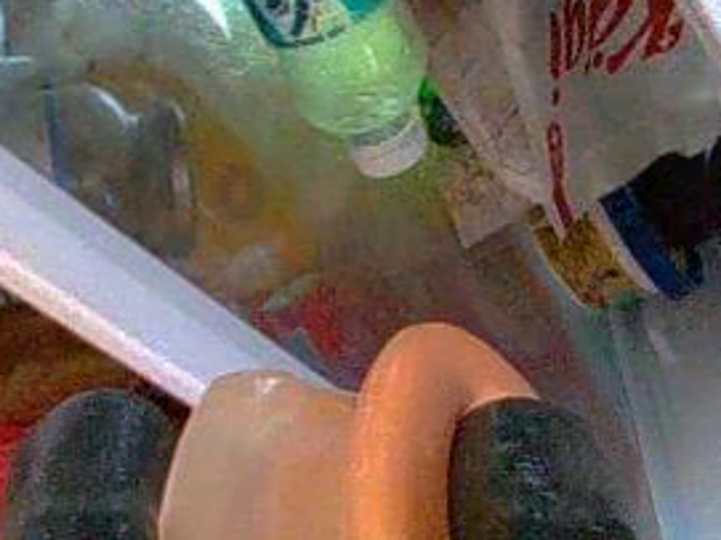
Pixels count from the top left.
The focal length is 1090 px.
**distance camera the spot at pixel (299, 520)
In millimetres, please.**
It's 87 mm away.

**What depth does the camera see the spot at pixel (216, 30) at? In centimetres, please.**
Looks like 41.0 cm.

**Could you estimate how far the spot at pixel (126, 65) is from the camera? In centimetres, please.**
Looks like 41.2 cm.

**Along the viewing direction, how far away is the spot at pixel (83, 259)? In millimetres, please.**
The camera is 274 mm from the spot at pixel (83, 259).

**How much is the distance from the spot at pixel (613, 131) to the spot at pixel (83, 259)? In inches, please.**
I'd say 10.7 in.

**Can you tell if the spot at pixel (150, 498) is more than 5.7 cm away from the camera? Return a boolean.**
true

